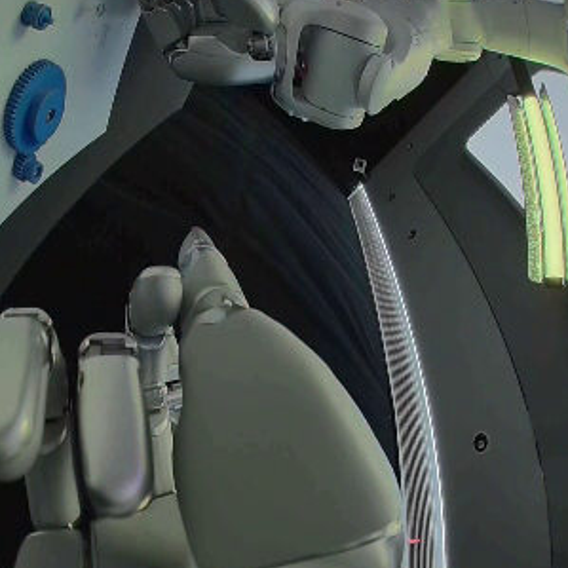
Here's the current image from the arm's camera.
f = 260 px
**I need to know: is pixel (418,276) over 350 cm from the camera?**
No

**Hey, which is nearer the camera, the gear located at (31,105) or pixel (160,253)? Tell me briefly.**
The closer one is the gear located at (31,105).

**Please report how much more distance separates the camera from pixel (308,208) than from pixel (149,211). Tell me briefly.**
Close to 113.0 cm.

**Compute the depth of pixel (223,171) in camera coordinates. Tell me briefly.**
The camera is 121.4 cm from pixel (223,171).

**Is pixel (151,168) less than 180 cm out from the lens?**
Yes

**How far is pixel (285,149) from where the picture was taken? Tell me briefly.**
Roughly 226.5 cm from the viewpoint.

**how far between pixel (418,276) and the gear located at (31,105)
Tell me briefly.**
roughly 216.1 cm

